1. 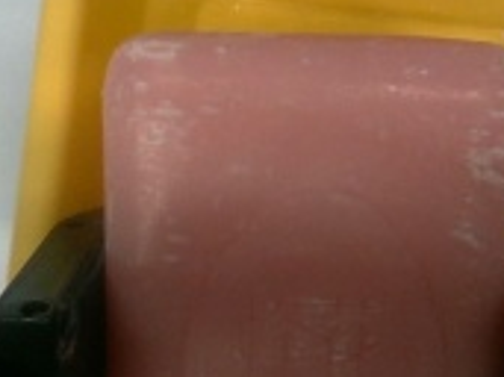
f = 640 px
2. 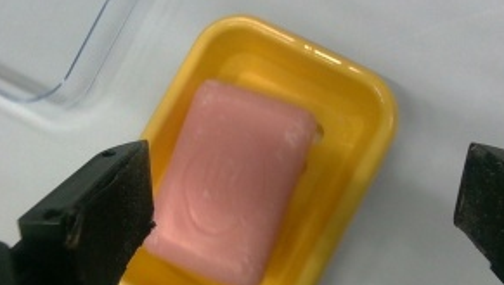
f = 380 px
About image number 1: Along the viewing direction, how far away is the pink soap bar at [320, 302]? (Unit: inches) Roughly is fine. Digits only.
3
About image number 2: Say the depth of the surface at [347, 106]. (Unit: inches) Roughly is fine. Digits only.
7
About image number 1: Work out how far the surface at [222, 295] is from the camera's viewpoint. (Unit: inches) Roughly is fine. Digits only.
3
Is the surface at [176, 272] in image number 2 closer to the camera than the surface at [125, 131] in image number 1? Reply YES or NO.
NO.
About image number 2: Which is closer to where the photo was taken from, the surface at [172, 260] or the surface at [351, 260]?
surface at [172, 260]
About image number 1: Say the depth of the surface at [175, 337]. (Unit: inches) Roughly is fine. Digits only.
3
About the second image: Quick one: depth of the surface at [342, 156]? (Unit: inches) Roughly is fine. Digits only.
7
